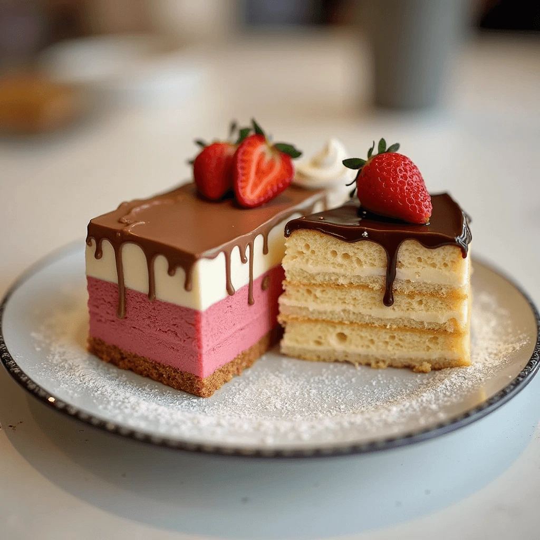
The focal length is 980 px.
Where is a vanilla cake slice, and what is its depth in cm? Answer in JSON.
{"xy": [378, 289], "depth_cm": 39.4}
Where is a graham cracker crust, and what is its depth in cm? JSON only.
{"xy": [179, 375], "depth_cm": 38.3}
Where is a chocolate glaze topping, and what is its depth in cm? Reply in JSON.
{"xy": [193, 230], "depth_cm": 37.9}
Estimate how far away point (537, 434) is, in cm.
35.9
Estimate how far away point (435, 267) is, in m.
0.383
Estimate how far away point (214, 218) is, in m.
0.392
